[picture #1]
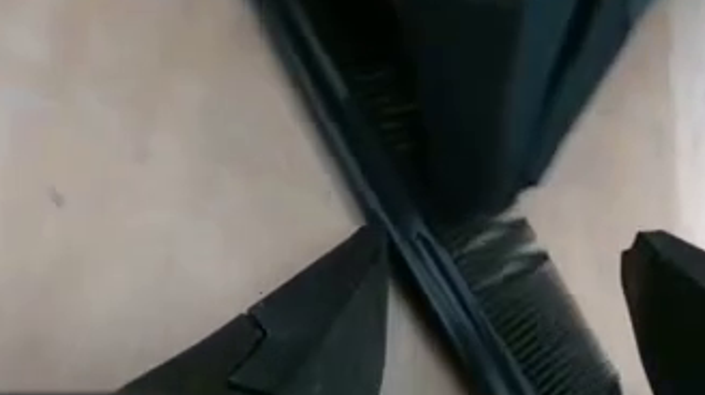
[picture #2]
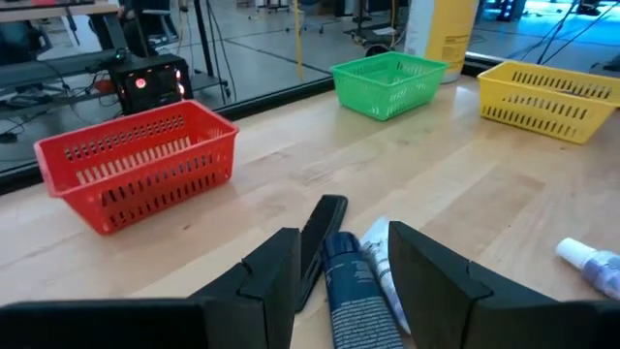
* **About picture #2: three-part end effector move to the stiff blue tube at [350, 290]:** 1 cm to the right / 7 cm down / 6 cm forward
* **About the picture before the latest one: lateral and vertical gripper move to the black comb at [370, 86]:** 2 cm to the left / 2 cm up
